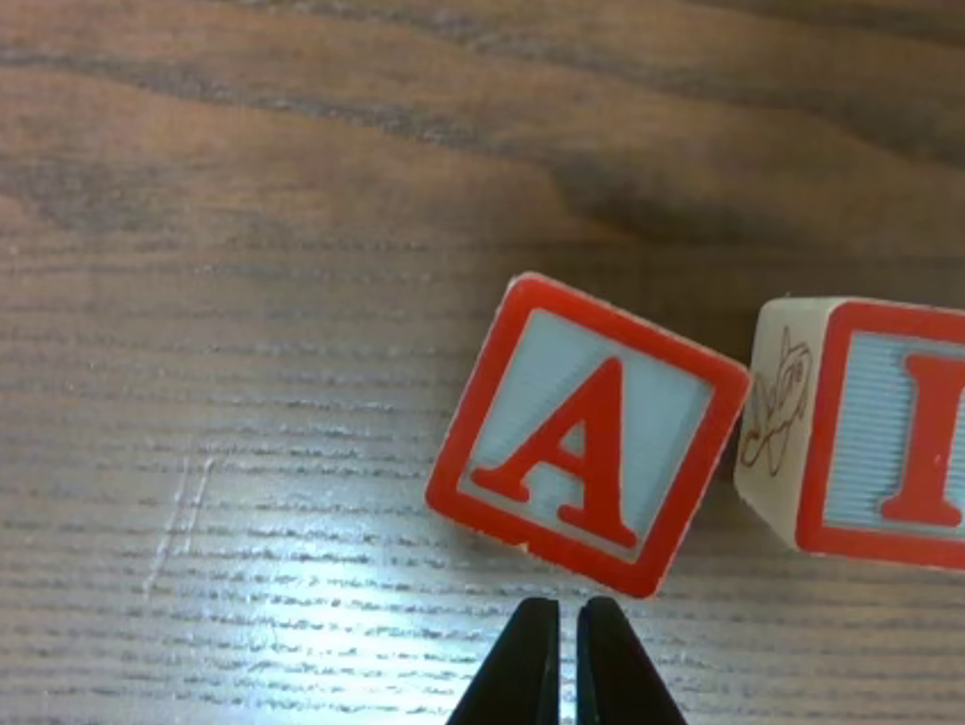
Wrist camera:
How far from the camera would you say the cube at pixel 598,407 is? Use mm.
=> 84
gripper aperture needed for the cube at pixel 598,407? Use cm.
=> 3.0
